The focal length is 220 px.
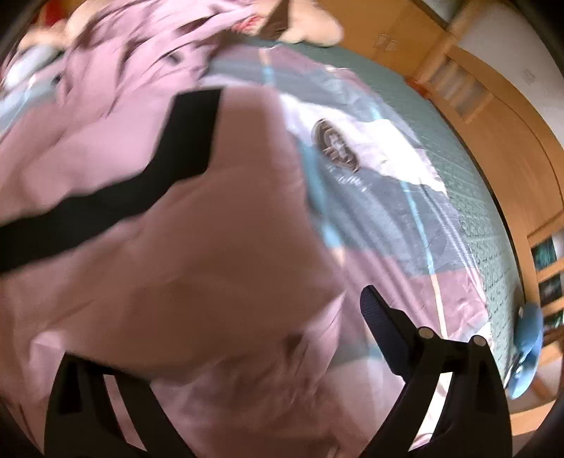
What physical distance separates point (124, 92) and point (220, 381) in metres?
0.272

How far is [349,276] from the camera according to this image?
5.25 inches

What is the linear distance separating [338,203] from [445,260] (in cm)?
16.5

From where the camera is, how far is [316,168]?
169 millimetres

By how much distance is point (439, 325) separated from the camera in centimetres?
16.1

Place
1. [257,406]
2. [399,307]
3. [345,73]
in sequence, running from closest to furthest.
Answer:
[257,406] < [399,307] < [345,73]

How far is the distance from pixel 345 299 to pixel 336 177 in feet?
0.325

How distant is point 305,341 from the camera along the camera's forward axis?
10.8 centimetres

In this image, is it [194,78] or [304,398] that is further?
[194,78]

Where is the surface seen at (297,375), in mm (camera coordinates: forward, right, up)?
(100, 10, -81)

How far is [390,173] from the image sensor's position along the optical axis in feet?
0.705

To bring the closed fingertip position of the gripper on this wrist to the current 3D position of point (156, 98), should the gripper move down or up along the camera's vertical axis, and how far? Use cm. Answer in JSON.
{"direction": "up", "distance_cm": 16.4}

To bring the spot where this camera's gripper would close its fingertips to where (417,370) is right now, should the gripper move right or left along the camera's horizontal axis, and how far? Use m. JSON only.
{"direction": "right", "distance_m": 0.042}

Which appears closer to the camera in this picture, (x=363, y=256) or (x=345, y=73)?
(x=363, y=256)

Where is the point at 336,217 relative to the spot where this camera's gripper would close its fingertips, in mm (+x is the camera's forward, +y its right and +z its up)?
(24, 39, 45)

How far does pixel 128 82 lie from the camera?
153 millimetres

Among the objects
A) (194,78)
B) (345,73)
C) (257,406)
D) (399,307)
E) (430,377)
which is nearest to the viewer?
(430,377)

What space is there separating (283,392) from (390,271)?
11.5cm

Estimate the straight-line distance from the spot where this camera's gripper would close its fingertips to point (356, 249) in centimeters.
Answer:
6.0

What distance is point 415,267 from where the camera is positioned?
16.7cm

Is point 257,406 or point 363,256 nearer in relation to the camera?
point 257,406

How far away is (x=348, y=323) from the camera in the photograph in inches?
4.88

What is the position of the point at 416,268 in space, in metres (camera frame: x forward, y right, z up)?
(0.167, 0.125, -0.036)

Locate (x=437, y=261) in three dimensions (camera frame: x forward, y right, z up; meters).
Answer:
(0.190, 0.173, -0.036)

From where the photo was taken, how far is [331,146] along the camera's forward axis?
18.8 cm

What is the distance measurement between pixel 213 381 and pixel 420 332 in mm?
100

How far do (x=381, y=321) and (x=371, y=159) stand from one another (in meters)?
0.180
